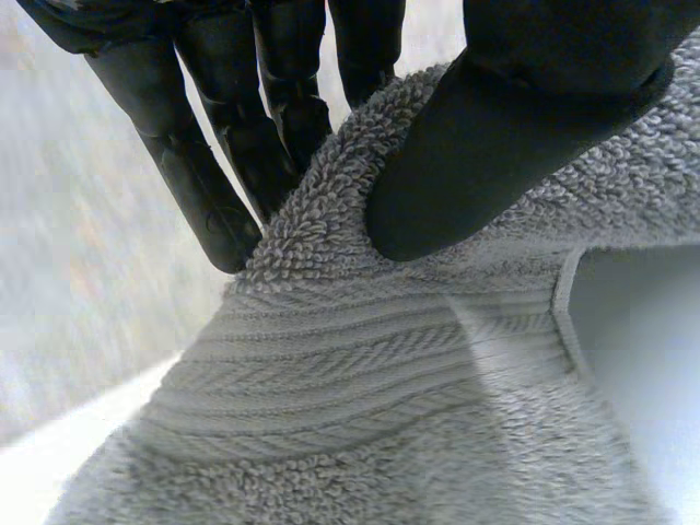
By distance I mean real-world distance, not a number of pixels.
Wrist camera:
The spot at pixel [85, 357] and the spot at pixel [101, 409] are 6.8 centimeters apart.
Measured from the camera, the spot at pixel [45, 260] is 49.5 centimeters away.
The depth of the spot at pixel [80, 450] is 44.1 centimeters.
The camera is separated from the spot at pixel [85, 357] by 52.6 centimeters.
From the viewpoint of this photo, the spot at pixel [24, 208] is 48.0 centimeters away.
